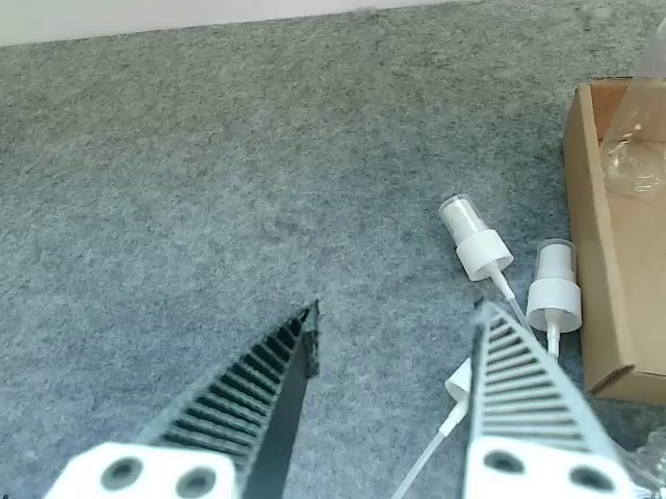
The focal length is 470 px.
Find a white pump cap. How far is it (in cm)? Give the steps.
Pixel: (554, 300)
Opposite edges: (529, 297), (580, 297)
Size in the image = 580 − 529 = 51 px
Actual size ≈ 2.2 cm
Distance = focal length × actual size / size in the image = 470 × 2.2 / 51 = 20.3 cm
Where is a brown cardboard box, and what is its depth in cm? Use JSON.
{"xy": [614, 309], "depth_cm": 18.0}
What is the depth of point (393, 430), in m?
0.207
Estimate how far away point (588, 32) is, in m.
0.315
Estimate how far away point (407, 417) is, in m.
0.209
